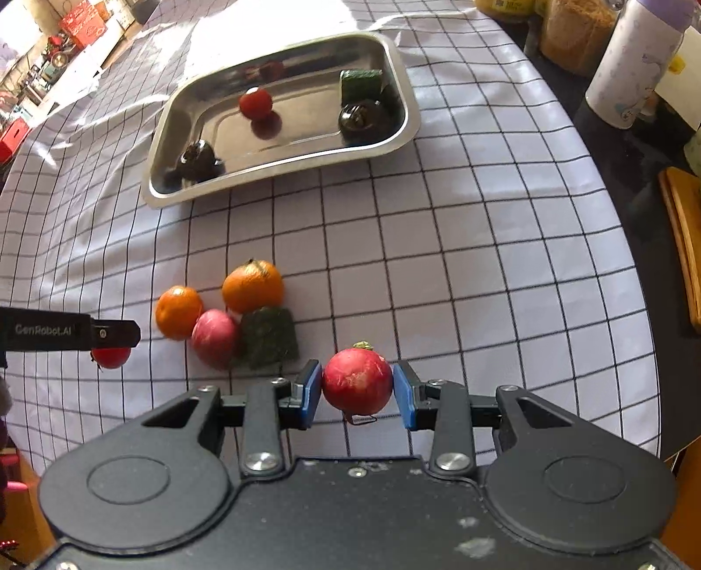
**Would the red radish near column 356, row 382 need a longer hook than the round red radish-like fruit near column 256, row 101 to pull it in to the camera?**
no

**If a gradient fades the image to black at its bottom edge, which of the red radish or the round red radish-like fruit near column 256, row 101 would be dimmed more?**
the red radish

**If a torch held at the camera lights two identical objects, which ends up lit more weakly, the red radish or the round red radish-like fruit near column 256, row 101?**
the round red radish-like fruit

